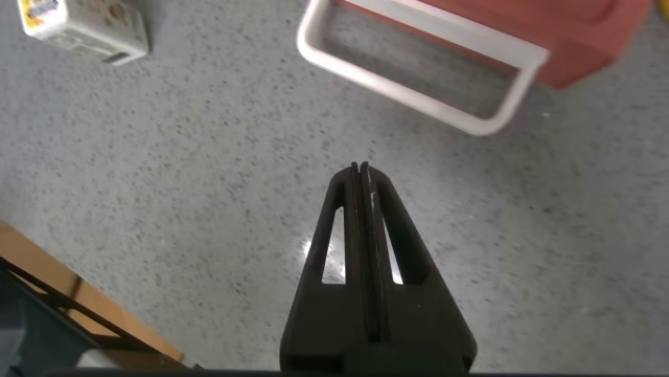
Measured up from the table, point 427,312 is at 0.201 m.
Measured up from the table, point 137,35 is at 0.016 m.
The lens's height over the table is 0.269 m.
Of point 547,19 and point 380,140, point 380,140 is lower.
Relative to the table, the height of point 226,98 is 0.000 m.
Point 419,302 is 0.199 m above the table.
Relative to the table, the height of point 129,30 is 0.024 m.
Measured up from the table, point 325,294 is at 0.201 m.
